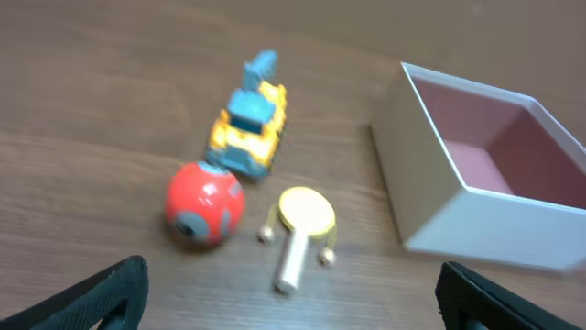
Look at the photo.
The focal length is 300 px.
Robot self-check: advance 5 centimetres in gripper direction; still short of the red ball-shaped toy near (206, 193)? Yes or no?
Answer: yes
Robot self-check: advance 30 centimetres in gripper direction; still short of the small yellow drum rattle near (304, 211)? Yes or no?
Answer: no
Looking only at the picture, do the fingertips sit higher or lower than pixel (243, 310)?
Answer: The fingertips are higher in the picture.
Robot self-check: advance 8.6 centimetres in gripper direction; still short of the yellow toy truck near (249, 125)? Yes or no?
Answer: yes
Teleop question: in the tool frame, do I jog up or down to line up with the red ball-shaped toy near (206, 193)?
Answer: In the gripper's own frame, the vertical direction toward the red ball-shaped toy near (206, 193) is down.
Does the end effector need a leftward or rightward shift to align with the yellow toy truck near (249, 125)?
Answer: The side of the gripper that the yellow toy truck near (249, 125) is on is the left.
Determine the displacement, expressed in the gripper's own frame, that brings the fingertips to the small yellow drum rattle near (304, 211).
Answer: Using the gripper's own axes, the move from the fingertips to the small yellow drum rattle near (304, 211) is 0.9 centimetres right, 8.3 centimetres down and 15.3 centimetres forward.
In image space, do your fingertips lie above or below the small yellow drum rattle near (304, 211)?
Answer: The fingertips appear below the small yellow drum rattle near (304, 211) in the picture.
